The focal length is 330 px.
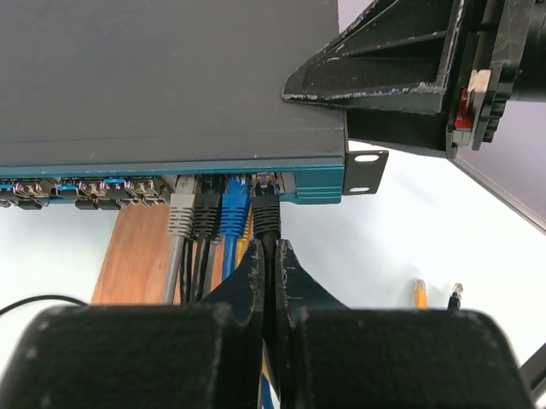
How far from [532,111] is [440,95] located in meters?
0.36

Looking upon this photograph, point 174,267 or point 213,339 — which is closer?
point 213,339

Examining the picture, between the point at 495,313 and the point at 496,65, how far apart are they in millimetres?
366

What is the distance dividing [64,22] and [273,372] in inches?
10.67

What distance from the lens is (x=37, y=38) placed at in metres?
0.23

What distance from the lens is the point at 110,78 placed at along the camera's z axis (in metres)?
0.20

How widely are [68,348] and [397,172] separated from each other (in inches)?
19.80

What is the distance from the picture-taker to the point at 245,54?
0.643 feet

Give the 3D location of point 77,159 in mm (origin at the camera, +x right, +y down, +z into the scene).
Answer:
(-107, -26, 178)

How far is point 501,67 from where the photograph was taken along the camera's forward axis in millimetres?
128

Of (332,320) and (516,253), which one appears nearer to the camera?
(332,320)

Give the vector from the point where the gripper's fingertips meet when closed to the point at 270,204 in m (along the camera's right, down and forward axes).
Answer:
(-0.001, -0.019, 0.008)

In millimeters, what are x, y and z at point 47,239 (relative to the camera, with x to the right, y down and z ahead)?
(-364, 52, 526)

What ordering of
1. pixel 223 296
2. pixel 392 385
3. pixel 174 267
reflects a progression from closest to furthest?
1. pixel 392 385
2. pixel 223 296
3. pixel 174 267

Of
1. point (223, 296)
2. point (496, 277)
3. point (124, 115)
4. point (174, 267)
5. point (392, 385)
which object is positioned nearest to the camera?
point (392, 385)

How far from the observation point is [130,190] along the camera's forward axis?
7.02 inches

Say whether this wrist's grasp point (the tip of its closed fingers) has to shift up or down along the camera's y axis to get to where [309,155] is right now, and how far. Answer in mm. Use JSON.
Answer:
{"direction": "up", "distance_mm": 43}

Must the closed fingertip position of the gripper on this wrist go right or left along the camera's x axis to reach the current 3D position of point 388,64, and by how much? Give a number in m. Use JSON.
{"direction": "right", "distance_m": 0.053}

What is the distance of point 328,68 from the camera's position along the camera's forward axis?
16.5 centimetres

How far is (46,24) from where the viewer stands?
0.779 ft

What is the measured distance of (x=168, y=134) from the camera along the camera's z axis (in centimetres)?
17.7

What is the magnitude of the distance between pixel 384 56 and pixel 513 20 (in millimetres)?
49

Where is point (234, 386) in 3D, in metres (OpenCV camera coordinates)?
(-0.006, 0.026, 0.049)

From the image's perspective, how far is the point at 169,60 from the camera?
203 mm

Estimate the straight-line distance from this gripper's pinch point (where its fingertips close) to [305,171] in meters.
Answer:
0.04

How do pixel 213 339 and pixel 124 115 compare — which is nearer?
pixel 213 339

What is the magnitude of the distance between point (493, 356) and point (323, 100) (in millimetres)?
149
